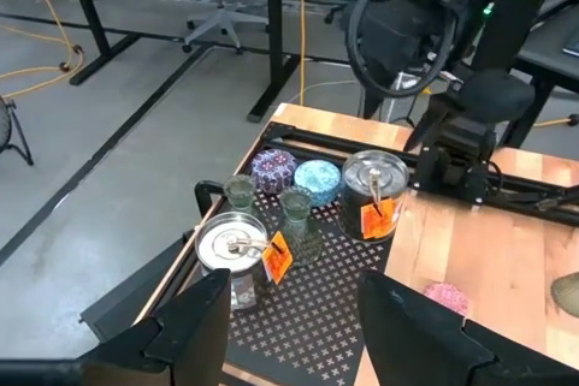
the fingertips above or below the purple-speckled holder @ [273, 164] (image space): below
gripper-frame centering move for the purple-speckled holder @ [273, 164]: 11 millimetres right and 60 millimetres down
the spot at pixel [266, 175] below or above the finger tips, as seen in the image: above
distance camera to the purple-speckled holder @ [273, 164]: 546 millimetres
